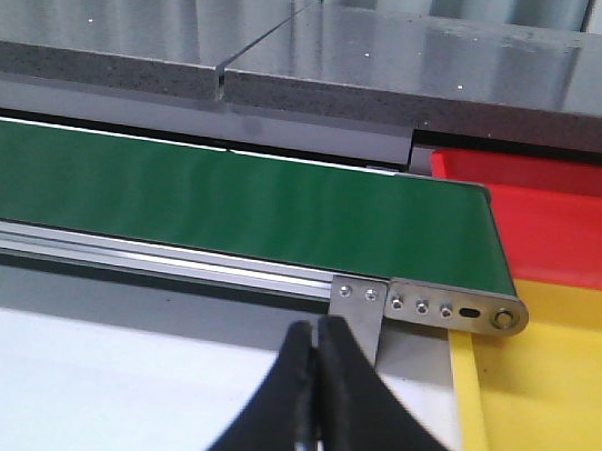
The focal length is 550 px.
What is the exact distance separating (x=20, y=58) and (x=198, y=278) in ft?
1.478

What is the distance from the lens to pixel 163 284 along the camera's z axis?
417 millimetres

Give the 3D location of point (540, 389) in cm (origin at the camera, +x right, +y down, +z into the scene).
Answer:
(15.0, 10.2, 34.5)

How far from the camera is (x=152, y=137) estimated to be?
0.674 meters

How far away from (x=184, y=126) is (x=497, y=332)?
0.463m

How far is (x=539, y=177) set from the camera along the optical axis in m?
0.602

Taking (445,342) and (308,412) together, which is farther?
(445,342)

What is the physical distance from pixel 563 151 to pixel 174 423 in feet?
1.636

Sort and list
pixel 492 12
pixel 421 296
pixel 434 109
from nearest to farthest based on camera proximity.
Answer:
pixel 421 296
pixel 434 109
pixel 492 12

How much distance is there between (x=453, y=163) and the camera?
613 millimetres

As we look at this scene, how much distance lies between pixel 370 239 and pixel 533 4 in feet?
3.181

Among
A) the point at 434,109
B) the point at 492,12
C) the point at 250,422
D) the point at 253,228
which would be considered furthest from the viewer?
the point at 492,12

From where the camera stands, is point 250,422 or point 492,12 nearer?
point 250,422

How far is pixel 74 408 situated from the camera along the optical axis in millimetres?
316

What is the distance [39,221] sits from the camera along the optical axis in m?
0.349

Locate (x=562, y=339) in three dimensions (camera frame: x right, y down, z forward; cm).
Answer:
(18.5, 8.0, 38.8)

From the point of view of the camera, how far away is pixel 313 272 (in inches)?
12.95

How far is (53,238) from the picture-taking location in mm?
346

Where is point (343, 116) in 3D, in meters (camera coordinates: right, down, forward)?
(0.048, -0.122, 0.605)

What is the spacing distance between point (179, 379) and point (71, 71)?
442 mm

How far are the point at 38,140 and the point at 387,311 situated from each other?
12.70 inches

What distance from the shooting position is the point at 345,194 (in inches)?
16.29

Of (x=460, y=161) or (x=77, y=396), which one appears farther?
(x=460, y=161)
